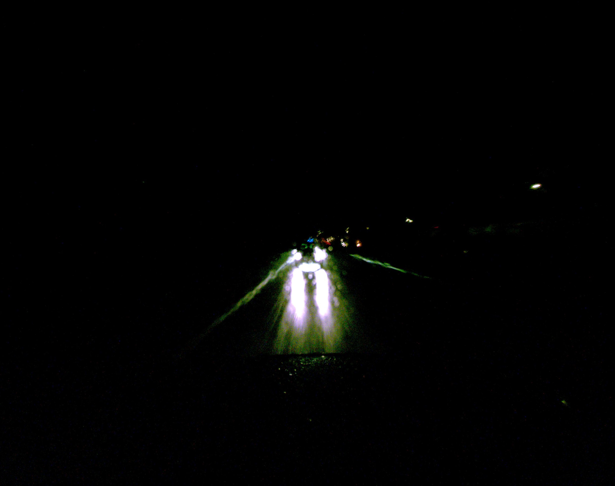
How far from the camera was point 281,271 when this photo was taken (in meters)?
12.9

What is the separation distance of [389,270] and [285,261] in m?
8.09

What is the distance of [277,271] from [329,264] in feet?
18.2

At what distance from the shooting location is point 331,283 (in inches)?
343

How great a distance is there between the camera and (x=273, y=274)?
10952 mm

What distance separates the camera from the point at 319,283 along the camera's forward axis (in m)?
8.88

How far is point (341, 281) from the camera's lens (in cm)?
923

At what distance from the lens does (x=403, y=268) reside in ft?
39.2

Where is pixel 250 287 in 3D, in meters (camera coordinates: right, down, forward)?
(-2.05, 1.48, 7.68)

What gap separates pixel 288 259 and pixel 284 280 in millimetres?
9707

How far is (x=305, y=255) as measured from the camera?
42.4ft

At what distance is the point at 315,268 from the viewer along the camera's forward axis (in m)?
12.9

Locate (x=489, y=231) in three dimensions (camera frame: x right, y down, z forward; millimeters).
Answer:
(16968, -1294, 20249)

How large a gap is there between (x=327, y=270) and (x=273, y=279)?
12.1 ft

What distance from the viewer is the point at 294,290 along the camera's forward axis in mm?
7669

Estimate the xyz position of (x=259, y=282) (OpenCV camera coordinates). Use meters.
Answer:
(-1.94, 1.44, 8.50)
